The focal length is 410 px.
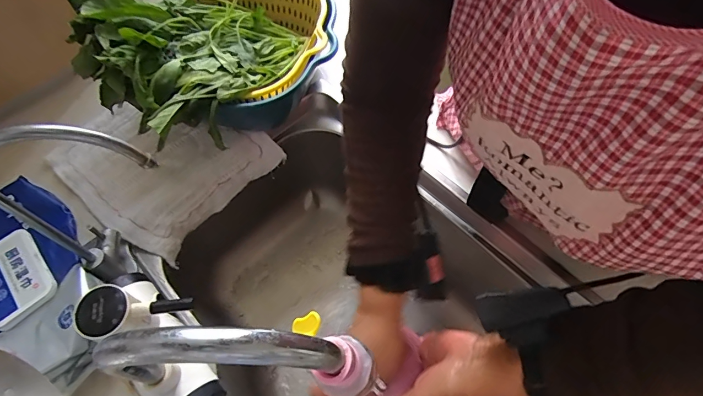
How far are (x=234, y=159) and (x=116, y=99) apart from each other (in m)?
0.153

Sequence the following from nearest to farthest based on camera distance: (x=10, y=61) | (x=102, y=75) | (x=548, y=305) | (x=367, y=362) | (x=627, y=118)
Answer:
(x=627, y=118)
(x=367, y=362)
(x=548, y=305)
(x=102, y=75)
(x=10, y=61)

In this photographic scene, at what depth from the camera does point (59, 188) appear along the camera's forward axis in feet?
1.698

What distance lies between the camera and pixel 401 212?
399mm

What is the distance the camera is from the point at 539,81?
18.7cm

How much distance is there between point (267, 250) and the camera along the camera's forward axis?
0.663 m

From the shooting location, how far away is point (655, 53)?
141mm

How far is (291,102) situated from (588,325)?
389mm

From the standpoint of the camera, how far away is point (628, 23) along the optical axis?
0.137 meters

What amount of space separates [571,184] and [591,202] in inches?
0.58

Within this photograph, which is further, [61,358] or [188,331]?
[61,358]

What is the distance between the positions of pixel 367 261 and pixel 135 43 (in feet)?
1.192

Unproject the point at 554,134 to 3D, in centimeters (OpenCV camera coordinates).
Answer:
(10.9, -3.4, 22.9)

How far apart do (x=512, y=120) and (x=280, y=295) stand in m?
0.489

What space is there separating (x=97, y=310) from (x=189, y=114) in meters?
0.224

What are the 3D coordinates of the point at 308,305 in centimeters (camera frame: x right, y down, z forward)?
(-6.9, 16.7, 63.3)

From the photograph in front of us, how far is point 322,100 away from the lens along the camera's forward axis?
0.579 meters

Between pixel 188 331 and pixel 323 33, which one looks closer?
pixel 188 331

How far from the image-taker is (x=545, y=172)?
0.833 feet

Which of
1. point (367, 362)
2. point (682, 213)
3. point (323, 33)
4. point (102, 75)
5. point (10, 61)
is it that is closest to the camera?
point (682, 213)

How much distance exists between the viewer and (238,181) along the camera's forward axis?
548mm

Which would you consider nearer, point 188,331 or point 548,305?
point 188,331

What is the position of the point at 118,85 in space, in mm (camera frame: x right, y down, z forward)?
(-268, -128, 456)
